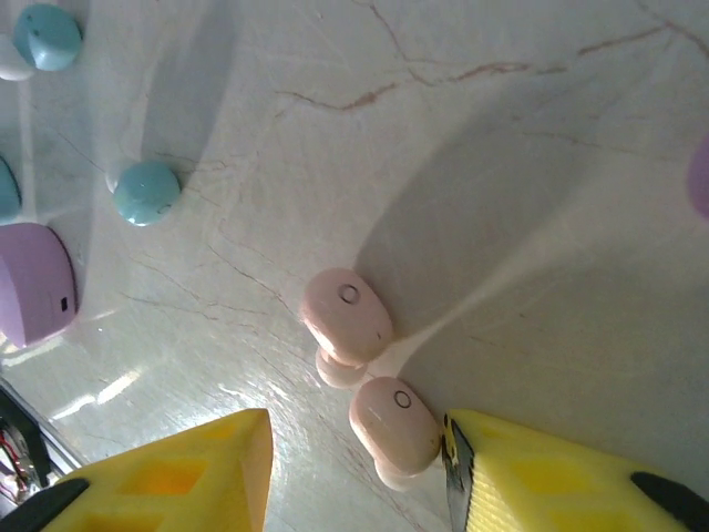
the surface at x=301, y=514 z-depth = 14.6 cm
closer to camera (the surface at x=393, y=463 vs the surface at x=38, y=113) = the surface at x=393, y=463
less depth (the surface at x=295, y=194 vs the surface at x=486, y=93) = the surface at x=486, y=93
